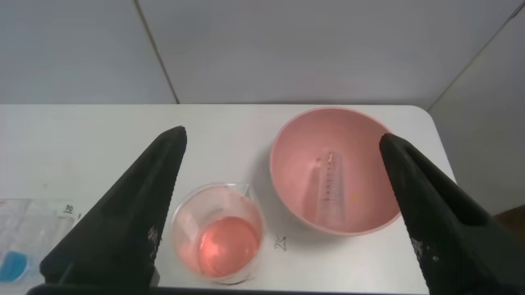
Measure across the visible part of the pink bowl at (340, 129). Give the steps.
Physical size ≈ 14.5 cm
Edges: (323, 108), (341, 234)
Apparent size = sqrt((341 - 323)^2 + (234 - 108)^2) = 127 px
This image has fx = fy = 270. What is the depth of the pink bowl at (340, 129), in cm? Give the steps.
Distance = focal length * physical size / apparent size = 270 * 14.5 / 127 = 30.8 cm
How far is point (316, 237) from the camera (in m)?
0.312
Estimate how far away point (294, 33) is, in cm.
30.3
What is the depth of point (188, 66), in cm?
34.7
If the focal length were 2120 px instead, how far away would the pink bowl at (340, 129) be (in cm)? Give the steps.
Distance = focal length * physical size / apparent size = 2120 * 14.5 / 127 = 242.0 cm
